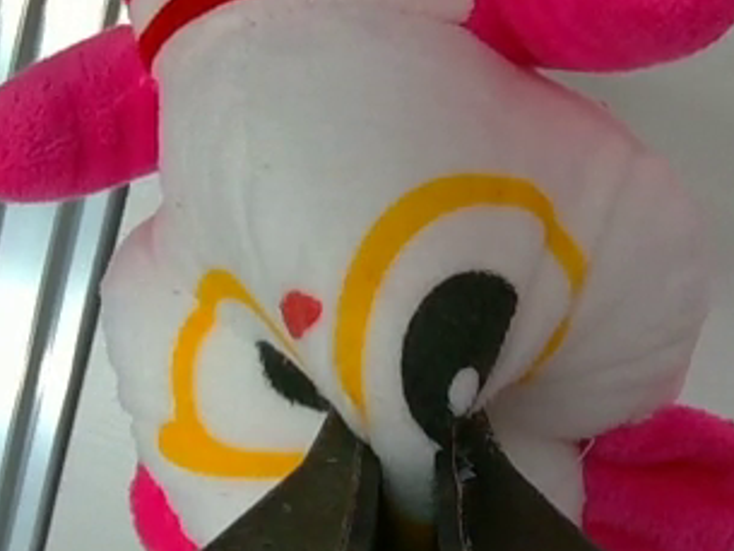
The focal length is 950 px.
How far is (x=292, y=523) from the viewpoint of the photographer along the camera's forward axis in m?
0.092

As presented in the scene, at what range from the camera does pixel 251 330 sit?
139mm

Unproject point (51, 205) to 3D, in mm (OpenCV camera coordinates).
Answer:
(-117, -26, 362)

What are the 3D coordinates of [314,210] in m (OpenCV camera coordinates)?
(-0.006, -0.008, 0.118)

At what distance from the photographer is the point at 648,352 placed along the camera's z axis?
136 millimetres

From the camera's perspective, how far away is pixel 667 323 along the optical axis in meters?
0.135

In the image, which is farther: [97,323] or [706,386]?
[97,323]

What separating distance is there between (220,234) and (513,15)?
50 millimetres

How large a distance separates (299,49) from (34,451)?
0.294 meters

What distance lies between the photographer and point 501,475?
104 mm

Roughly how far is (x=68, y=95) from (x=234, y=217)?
1.98 inches

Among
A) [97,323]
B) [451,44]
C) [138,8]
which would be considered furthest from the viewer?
[97,323]

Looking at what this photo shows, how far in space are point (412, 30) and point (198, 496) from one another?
0.260ft

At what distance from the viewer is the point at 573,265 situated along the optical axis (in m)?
0.125

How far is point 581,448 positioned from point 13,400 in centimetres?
28.8

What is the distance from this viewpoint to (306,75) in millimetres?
123

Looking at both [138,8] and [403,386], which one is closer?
[403,386]

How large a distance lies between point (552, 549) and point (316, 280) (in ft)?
0.153

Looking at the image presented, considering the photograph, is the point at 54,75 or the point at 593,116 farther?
the point at 54,75

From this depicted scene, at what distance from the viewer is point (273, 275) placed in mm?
122

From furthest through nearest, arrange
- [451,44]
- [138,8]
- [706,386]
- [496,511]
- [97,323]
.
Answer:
1. [97,323]
2. [706,386]
3. [138,8]
4. [451,44]
5. [496,511]

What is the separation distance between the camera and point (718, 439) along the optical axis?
143 mm

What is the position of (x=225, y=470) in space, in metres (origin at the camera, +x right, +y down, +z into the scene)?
(-0.022, 0.030, 0.147)
